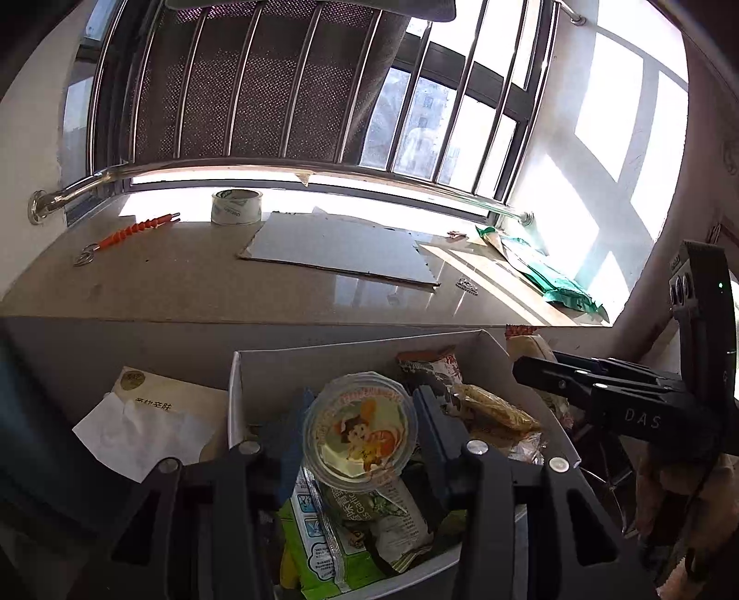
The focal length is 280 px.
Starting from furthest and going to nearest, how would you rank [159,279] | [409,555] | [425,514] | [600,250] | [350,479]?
[600,250] → [159,279] → [425,514] → [409,555] → [350,479]

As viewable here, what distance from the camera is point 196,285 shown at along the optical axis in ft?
0.922

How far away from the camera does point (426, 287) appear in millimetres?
391

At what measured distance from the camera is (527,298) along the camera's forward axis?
45.8cm

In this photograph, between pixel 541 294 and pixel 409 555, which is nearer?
pixel 409 555

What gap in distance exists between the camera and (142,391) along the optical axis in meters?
0.196

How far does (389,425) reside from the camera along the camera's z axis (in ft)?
0.334

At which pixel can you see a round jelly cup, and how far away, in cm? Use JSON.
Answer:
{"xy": [360, 427], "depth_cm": 10.1}

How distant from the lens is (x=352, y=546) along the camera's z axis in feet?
0.572

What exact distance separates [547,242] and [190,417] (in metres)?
0.908

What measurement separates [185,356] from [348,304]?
18.5 centimetres

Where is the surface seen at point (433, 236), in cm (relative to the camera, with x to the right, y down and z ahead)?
(15.3, -18.6, 59.9)

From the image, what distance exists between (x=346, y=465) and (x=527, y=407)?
0.248 metres

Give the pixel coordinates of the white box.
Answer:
(236,393)

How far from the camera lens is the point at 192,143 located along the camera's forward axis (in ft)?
1.496

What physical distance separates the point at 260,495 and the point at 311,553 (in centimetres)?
15.8

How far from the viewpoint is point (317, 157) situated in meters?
0.564

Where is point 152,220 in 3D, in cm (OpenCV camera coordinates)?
(-36.9, -17.3, 37.2)

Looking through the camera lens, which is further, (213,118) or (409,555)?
(213,118)
